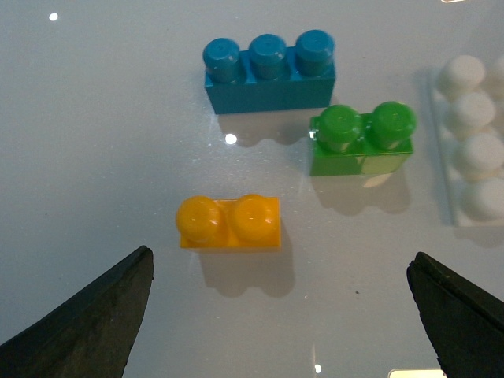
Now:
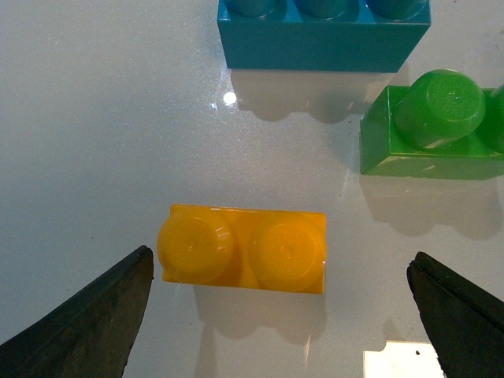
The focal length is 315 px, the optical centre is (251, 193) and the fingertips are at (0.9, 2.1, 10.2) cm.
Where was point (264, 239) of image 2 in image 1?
[236, 209]
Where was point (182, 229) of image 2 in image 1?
[189, 209]
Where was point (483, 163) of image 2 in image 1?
[379, 158]
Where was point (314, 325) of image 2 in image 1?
[287, 283]
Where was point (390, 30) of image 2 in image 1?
[313, 82]
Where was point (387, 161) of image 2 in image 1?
[317, 164]
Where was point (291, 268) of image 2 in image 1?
[252, 224]
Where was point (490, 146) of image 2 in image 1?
[375, 146]
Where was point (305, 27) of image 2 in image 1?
[260, 85]
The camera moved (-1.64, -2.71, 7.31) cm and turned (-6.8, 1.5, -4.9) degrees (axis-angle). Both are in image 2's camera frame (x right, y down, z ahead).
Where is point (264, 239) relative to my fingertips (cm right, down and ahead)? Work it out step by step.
In image 1: (236, 209)
Lens distortion: small
Without the rotation = (236, 209) rotated by (6.8, -1.5, 4.9) degrees = (228, 170)
Parallax in y = 170 - 239 = -69 px
Pixels from centre = 170 - 193 = -23 px
Depth = (focal length · move down - pixels from centre · move ahead) / parallax = (315 · (-2.71) - (-23) · 7.31) / (-69) = (-853.65 - (-168.13)) / (-69) = -685.52 / (-69) = 9.9 cm
Right of the camera = (x - centre x) · depth / focal length = (264 - 251) · 9.9 / 315 = 0.4 cm
Down from the camera = (y - centre y) · depth / focal length = (239 - 193) · 9.9 / 315 = 1.4 cm
From the fingertips = (right, down, depth) - fingertips = (0.4, 1.4, 9.9) - (0.9, 2.1, 10.2) = (-0.5, -0.7, -0.3) cm
Would the fingertips close on that exact spot? yes
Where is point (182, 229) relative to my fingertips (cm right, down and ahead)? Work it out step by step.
In image 1: (189, 209)
Lens distortion: small
Without the rotation = (189, 209) rotated by (6.8, -1.5, 4.9) degrees = (181, 166)
Parallax in y = 166 - 229 = -63 px
Pixels from centre = 166 - 193 = -27 px
Depth = (focal length · move down - pixels from centre · move ahead) / parallax = (315 · (-2.71) - (-27) · 7.31) / (-63) = (-853.65 - (-197.37)) / (-63) = -656.28 / (-63) = 10.4 cm
Right of the camera = (x - centre x) · depth / focal length = (182 - 251) · 10.4 / 315 = -2.3 cm
Down from the camera = (y - centre y) · depth / focal length = (229 - 193) · 10.4 / 315 = 1.2 cm
From the fingertips = (right, down, depth) - fingertips = (-2.3, 1.2, 10.4) - (0.9, 2.1, 10.2) = (-3.2, -0.9, 0.2) cm
Would the fingertips close on that exact spot? maybe
